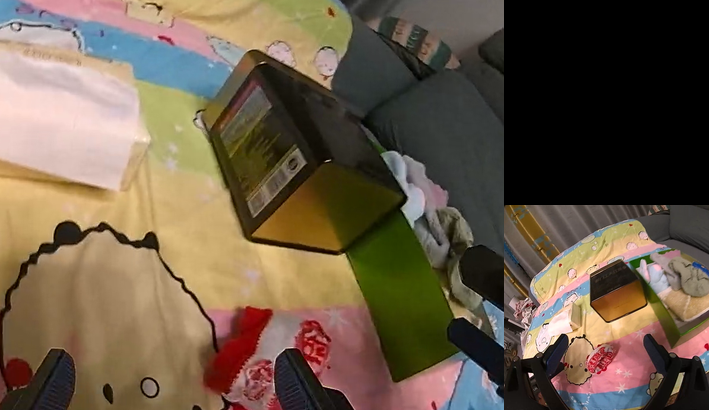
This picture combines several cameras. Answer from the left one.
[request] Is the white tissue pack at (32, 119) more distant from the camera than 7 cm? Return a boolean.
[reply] true
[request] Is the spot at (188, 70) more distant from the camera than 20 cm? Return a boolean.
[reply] true
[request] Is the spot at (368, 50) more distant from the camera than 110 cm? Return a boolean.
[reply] false
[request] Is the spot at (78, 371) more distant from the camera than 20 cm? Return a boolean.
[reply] false
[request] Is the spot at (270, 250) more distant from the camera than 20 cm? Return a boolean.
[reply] true
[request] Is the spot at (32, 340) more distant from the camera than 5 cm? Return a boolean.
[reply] true
